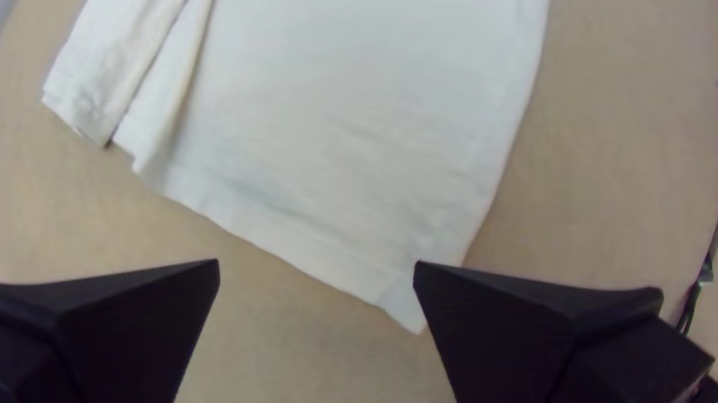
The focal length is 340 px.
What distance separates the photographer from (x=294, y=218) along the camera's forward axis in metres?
0.175

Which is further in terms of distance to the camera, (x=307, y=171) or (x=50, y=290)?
(x=307, y=171)

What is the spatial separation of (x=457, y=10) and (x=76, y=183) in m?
0.289

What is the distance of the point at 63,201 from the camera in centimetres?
18.7

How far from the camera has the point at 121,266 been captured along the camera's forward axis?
0.603 ft

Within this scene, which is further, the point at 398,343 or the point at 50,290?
the point at 398,343

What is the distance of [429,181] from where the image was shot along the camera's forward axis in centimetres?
17.0

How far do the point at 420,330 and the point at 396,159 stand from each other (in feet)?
0.306

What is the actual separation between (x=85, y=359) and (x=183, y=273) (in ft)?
0.133

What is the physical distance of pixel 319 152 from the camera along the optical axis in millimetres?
173

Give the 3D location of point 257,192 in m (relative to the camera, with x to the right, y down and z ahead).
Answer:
(-0.055, -0.005, 0.175)

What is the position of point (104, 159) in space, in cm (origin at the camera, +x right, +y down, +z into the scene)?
(-17.6, -2.8, 18.3)

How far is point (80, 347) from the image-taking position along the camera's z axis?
38mm

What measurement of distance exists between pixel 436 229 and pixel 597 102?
0.131 meters

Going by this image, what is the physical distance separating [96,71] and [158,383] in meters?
0.202

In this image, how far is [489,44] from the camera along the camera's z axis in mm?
165

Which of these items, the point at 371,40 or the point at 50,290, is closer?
the point at 50,290

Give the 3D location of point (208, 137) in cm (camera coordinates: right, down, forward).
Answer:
(-8.6, -3.7, 17.6)

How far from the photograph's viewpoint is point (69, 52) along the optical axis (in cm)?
16.8

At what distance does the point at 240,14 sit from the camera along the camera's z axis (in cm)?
17.3

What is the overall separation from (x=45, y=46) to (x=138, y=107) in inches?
6.98
